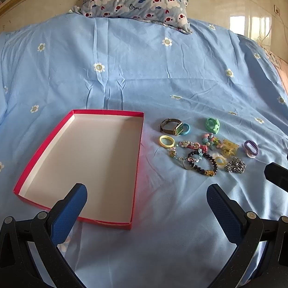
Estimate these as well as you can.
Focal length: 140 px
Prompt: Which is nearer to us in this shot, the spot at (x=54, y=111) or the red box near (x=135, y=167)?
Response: the red box near (x=135, y=167)

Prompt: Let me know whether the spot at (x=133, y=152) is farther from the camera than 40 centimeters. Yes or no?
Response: no

